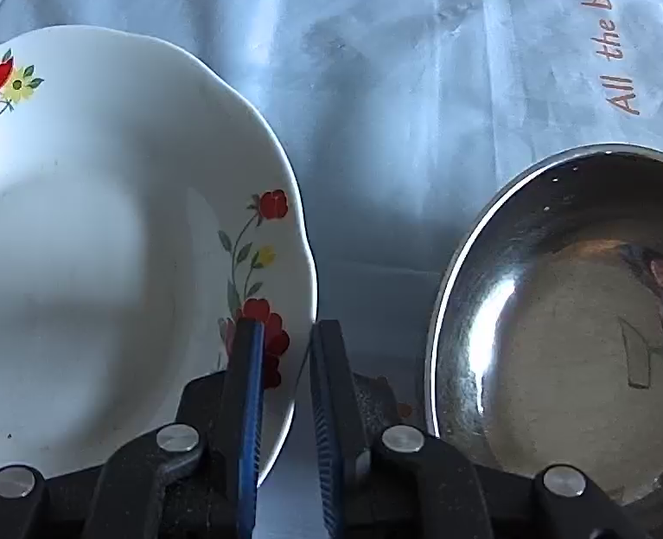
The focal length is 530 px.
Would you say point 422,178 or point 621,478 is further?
point 422,178

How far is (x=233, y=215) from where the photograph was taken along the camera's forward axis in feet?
0.495

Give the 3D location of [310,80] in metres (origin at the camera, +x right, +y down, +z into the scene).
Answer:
(-0.008, -0.080, 0.217)

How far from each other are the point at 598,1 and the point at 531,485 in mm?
259

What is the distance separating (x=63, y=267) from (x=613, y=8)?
0.289 meters

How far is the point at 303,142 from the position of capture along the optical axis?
209 mm

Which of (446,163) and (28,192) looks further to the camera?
(446,163)

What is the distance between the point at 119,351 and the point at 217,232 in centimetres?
5.2

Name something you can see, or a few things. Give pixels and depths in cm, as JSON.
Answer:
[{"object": "bench", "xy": [360, 16], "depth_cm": 22.7}]

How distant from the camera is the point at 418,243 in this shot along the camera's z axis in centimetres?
19.8

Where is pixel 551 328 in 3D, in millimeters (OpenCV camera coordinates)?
(73, 21, 165)

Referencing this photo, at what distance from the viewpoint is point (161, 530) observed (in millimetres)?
65

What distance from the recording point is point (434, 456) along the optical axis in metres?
0.079

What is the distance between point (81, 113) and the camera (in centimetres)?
16.3

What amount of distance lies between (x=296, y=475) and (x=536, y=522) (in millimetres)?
118

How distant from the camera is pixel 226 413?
3.52 inches

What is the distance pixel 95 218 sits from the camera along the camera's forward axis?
6.57 inches

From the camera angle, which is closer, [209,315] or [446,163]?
[209,315]
